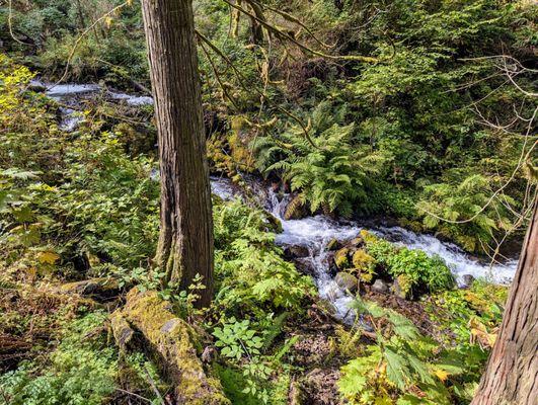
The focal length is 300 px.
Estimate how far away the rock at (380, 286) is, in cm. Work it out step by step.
Edges: (371, 287), (388, 287)
Physical size ≈ 31.8 cm
Size in pixels = 388 - 371 = 17 px
Distance = focal length · physical size / size in pixels = 300 · 31.8 / 17 = 561.2 cm
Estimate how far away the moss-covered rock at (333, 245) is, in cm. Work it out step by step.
Edges: (326, 245), (342, 245)
Physical size ≈ 33.7 cm
Size in pixels = 342 - 326 = 16 px
Distance = focal length · physical size / size in pixels = 300 · 33.7 / 16 = 631.9 cm
